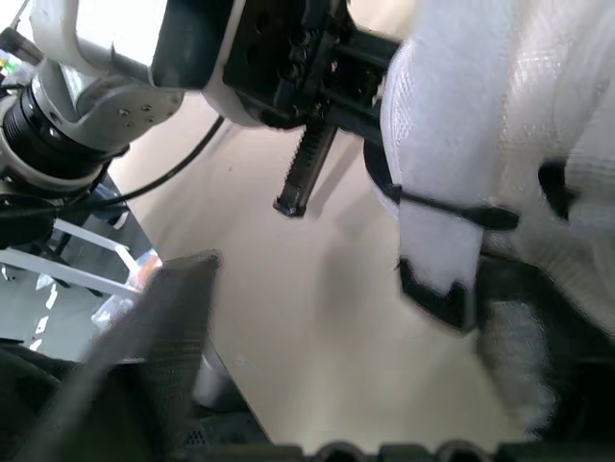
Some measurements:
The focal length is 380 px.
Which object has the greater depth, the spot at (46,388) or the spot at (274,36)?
The farther one is the spot at (46,388).
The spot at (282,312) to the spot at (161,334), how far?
It comes to 4.4 inches.
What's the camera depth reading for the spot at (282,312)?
Approximately 7.0 inches.
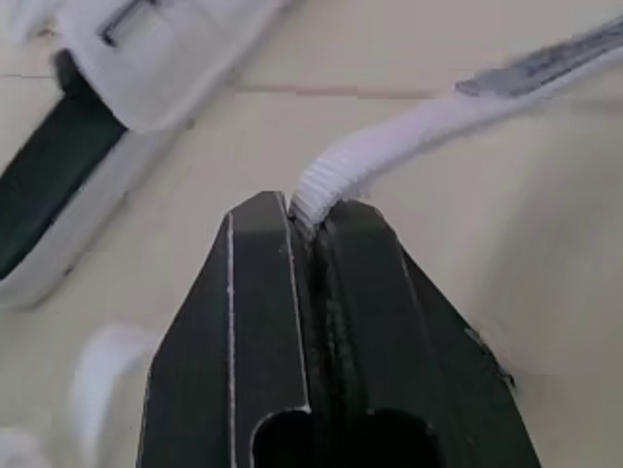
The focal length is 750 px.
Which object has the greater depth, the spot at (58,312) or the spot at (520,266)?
The farther one is the spot at (58,312).
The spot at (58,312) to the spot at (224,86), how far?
It comes to 5.1 inches.
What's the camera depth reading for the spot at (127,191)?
Approximately 13.5 inches.
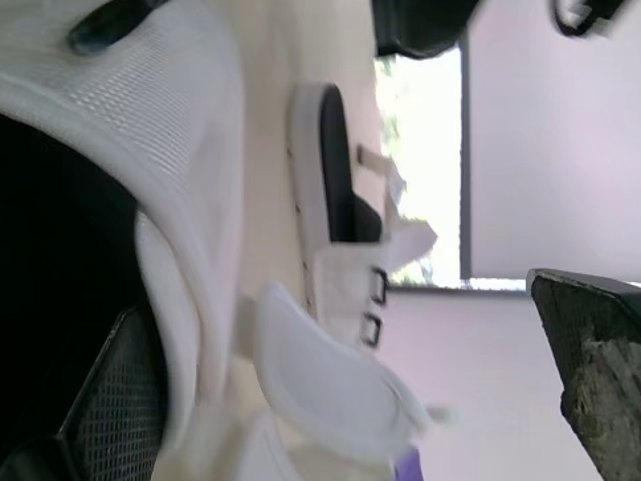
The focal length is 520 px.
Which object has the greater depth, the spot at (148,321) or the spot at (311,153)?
The farther one is the spot at (311,153).
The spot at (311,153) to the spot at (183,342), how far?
It comes to 11.8 inches.
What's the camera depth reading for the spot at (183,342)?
Approximately 3.2 inches.
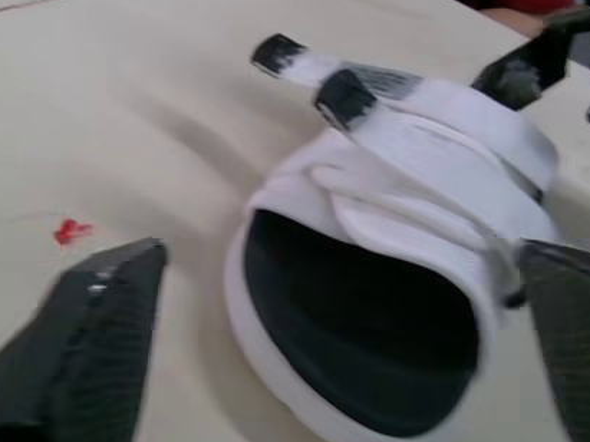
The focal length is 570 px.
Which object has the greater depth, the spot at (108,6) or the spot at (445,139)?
The farther one is the spot at (108,6).
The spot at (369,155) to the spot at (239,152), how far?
It comes to 3.6 inches.
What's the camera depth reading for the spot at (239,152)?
Approximately 10.8 inches.
